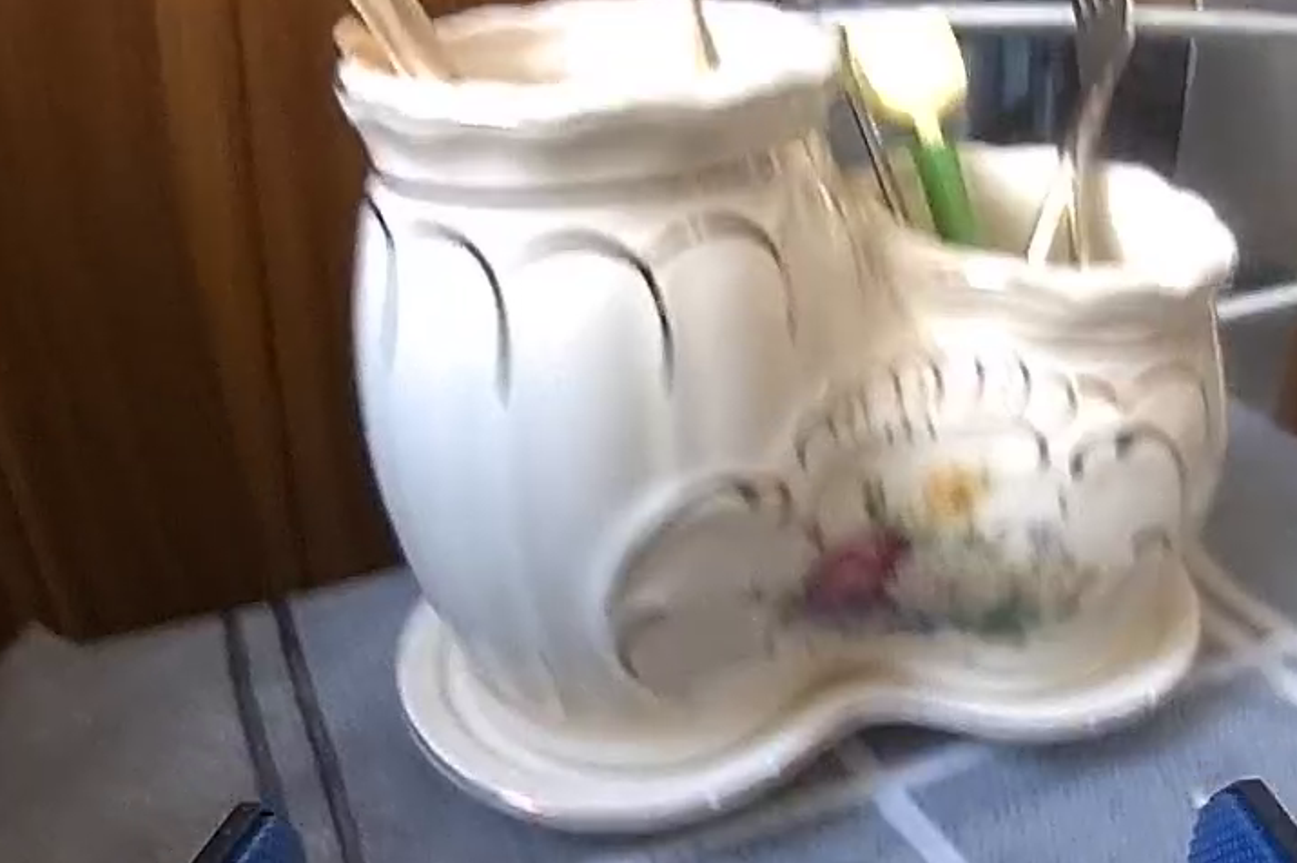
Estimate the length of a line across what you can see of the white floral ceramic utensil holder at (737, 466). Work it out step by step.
True size: about 14.3 cm
Edges: (779, 10), (819, 749)
Size in the image = sqrt((819 - 779)^2 + (749 - 10)^2) = 740 px
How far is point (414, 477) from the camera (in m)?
0.18
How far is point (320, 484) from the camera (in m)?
0.53
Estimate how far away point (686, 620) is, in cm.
18.9
